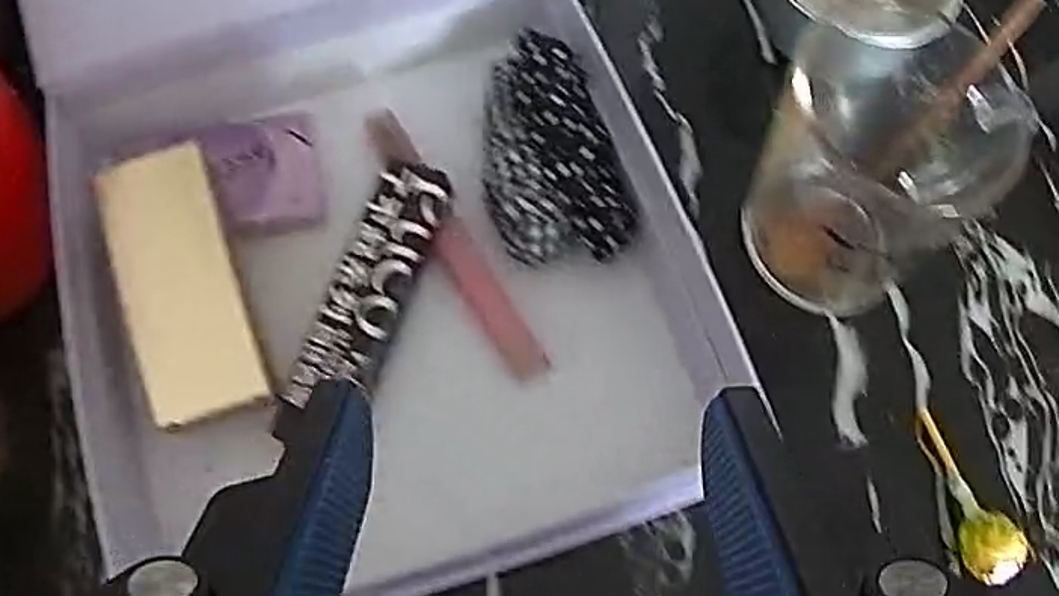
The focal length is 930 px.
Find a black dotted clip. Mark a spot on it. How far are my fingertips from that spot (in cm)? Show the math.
Where the fingertips would meet: at (525, 407), depth ≈ 13.1 cm
Black dotted clip: at (555, 165), depth ≈ 36.0 cm
Forward = object depth - fingertip depth = 36.0 - 13.1 = 22.9 cm
Right of the fingertips ≈ 1.1 cm
Down from the fingertips ≈ -3.5 cm
Total distance = √(forward² + right² + down²) = √(22.9² + 1.1² + (-3.5)²) = 23.2 cm
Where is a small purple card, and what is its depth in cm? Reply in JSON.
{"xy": [276, 172], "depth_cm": 37.5}
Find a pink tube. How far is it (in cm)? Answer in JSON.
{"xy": [472, 270], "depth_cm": 36.1}
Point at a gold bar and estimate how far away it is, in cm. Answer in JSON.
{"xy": [178, 285], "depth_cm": 31.7}
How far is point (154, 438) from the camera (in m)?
0.331
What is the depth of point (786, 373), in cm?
35.8
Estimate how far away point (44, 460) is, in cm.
32.6
